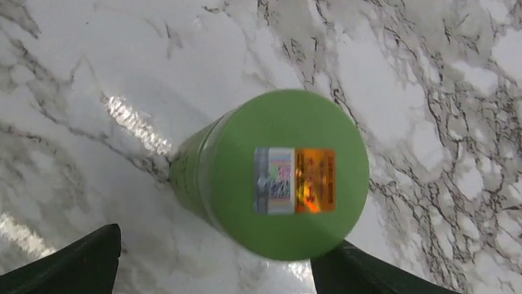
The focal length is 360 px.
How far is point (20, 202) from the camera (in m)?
0.181
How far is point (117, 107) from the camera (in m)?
0.190
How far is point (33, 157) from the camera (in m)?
0.181
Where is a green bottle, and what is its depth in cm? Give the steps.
Position in the image: (274, 174)
Edges: (232, 238), (324, 99)
Size in pixels = sqrt((324 - 232)^2 + (238 - 99)^2) = 167 px
True size ≈ 4.8 cm
Distance = focal length * true size / size in pixels = 360 * 4.8 / 167 = 10.3 cm
